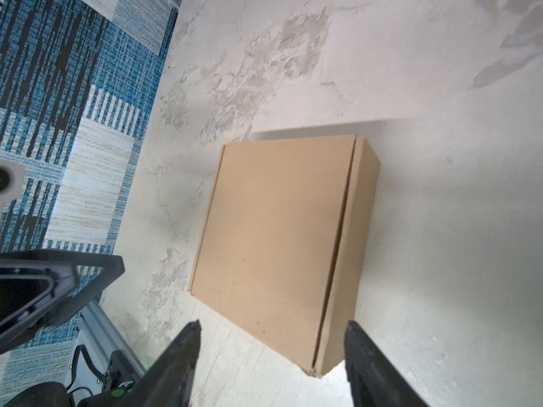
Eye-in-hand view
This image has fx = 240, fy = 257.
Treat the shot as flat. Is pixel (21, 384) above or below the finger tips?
below

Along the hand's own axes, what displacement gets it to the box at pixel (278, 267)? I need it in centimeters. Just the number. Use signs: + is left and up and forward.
-0.8, -3.7, 8.0

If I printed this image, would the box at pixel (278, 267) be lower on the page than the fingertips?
no

